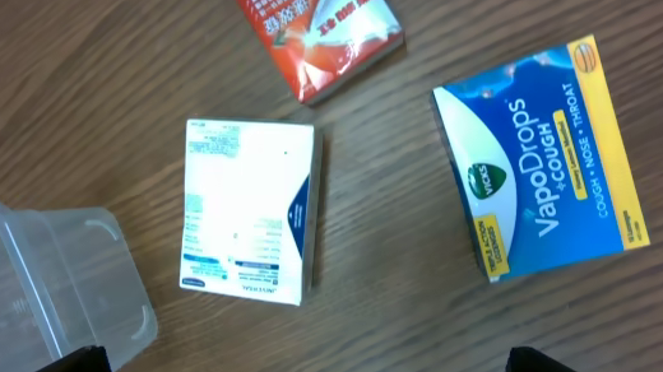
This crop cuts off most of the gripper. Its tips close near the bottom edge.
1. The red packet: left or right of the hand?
Easy: right.
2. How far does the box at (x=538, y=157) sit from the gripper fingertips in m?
Estimated at 0.187 m.
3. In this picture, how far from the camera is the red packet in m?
0.234 m.
